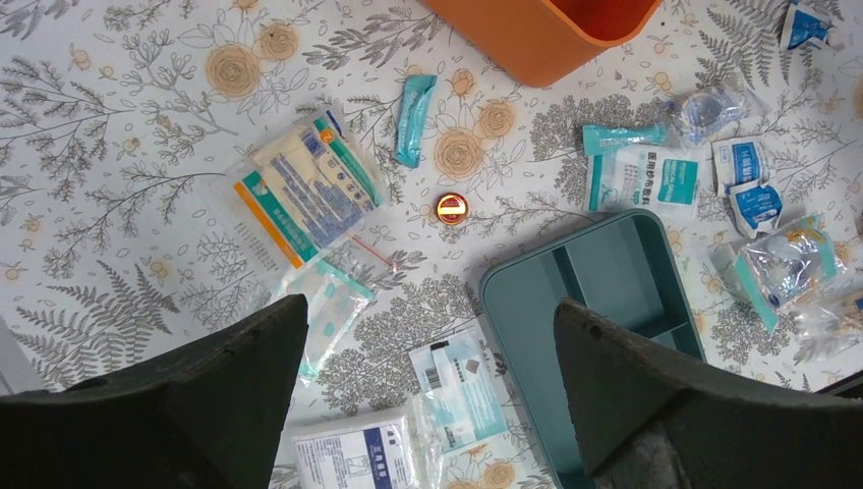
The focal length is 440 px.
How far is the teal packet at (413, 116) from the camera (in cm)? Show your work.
Actual span ~ 6.9 cm
Edges: (403, 164), (422, 75)
Apparent span = sqrt((422 - 403)**2 + (164 - 75)**2) = 91 px
Depth = focal length * actual span / apparent span = 440 * 6.9 / 91 = 33.4 cm
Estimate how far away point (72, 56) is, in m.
0.318
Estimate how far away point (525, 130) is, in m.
0.353
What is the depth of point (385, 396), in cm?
37.2
